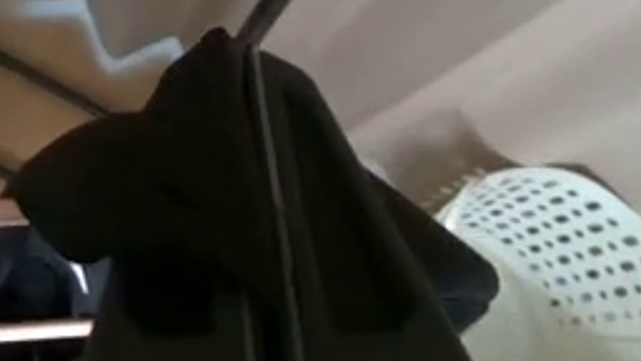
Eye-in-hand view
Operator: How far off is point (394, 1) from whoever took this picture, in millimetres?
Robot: approx. 969 millimetres
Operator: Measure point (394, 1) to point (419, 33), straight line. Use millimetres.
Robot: approx. 51 millimetres
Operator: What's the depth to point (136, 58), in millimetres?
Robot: approx. 1244 millimetres
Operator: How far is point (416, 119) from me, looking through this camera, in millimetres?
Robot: approx. 1153 millimetres
